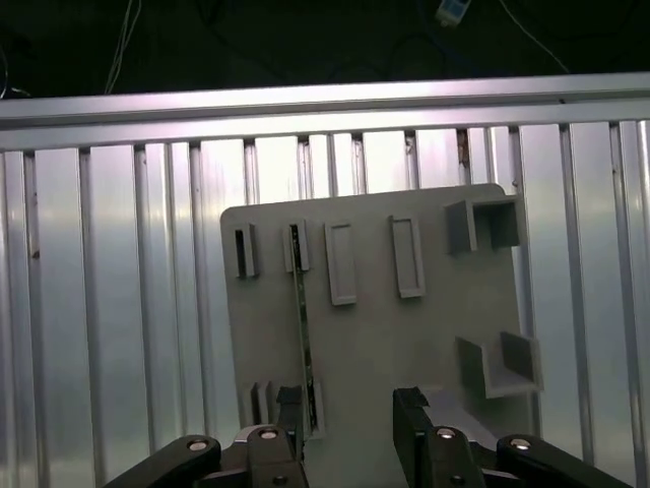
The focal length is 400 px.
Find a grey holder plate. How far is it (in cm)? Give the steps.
Location: (413, 289)
Opposite edges: (235, 355), (518, 326)
Size in pixels = √((518 - 235)² + (355 - 326)²) = 284 px
Actual size ≈ 20.5 cm
Depth = focal length · actual size / size in pixels = 400 · 20.5 / 284 = 28.9 cm
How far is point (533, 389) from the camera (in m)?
0.252
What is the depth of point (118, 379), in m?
0.288
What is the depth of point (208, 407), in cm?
29.0
